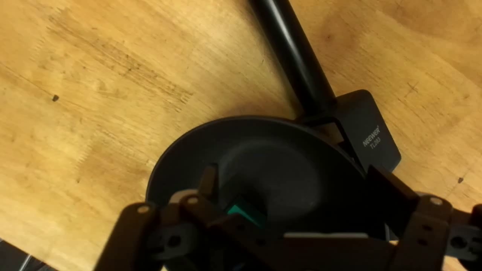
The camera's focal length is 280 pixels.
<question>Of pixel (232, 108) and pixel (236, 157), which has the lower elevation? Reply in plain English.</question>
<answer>The one that's lower is pixel (232, 108).</answer>
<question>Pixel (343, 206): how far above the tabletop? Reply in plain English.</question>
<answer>Relative to the tabletop, the height of pixel (343, 206) is 0.059 meters.</answer>
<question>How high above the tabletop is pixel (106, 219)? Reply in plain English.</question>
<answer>Measured up from the tabletop, pixel (106, 219) is at 0.000 meters.</answer>
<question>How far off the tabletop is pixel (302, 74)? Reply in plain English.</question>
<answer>Relative to the tabletop, the height of pixel (302, 74) is 0.042 meters.</answer>
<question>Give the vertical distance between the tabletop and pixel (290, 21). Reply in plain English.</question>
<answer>Pixel (290, 21) is 0.041 meters above the tabletop.</answer>
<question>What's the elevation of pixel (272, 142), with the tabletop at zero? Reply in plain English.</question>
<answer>Measured up from the tabletop, pixel (272, 142) is at 0.037 meters.</answer>
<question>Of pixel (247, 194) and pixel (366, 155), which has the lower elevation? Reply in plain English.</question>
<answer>Of pixel (247, 194) and pixel (366, 155), pixel (247, 194) is lower.</answer>
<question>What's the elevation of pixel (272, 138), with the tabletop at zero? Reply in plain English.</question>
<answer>Measured up from the tabletop, pixel (272, 138) is at 0.038 meters.</answer>
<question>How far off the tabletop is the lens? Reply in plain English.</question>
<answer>The camera is 0.255 meters above the tabletop.</answer>
